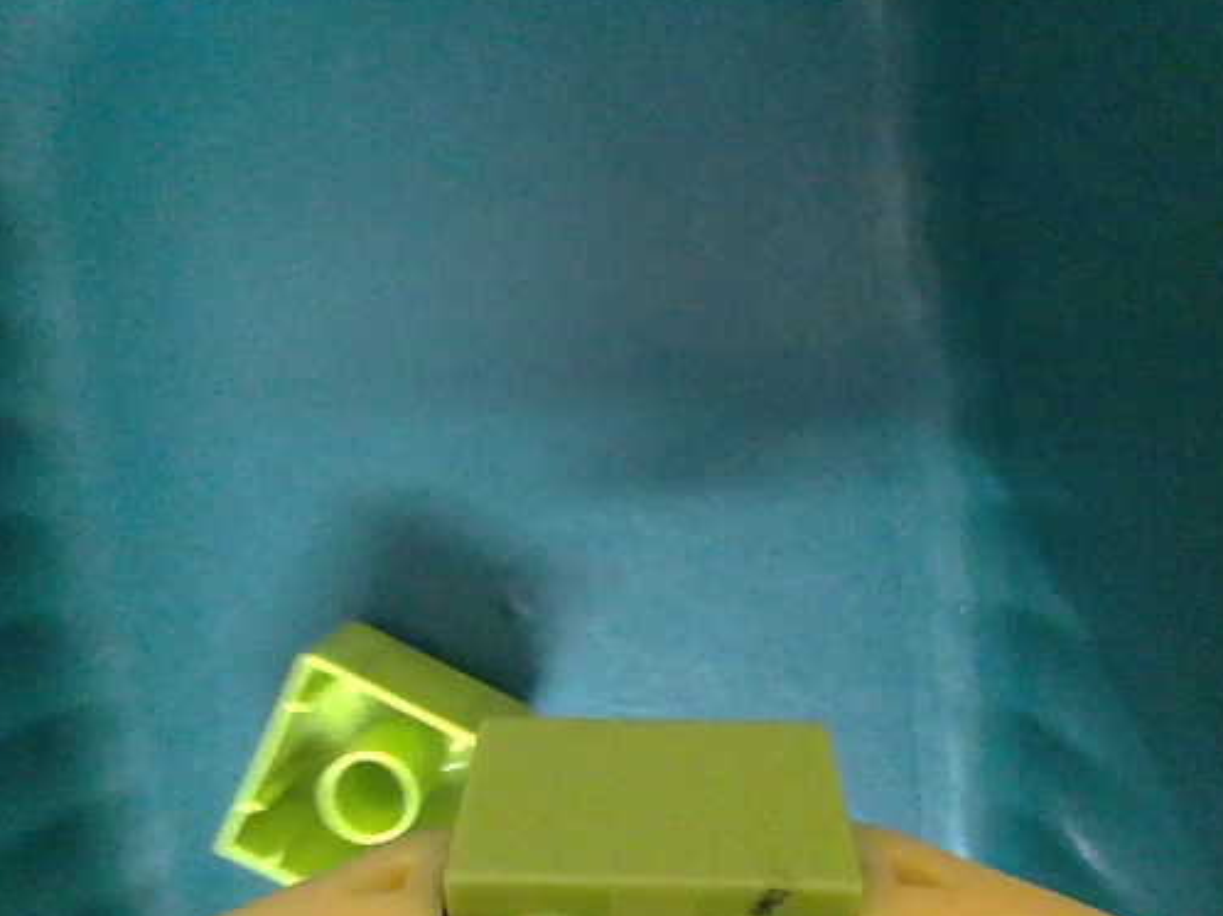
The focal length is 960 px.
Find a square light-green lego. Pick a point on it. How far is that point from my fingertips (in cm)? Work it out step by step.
Where the fingertips would meet: pixel (645, 880), depth ≈ 9.3 cm
Square light-green lego: pixel (656, 873), depth ≈ 6.9 cm
Ahead = object depth − fingertip depth = 6.9 − 9.3 = -2.4 cm
Right of the fingertips ≈ 0.1 cm
Down from the fingertips ≈ -1.0 cm
Straight-line distance = √(ahead² + right² + down²) = √((-2.4)² + 0.1² + (-1.0)²) = 2.6 cm
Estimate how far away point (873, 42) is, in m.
0.134
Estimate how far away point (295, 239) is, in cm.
14.2
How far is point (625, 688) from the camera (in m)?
0.148
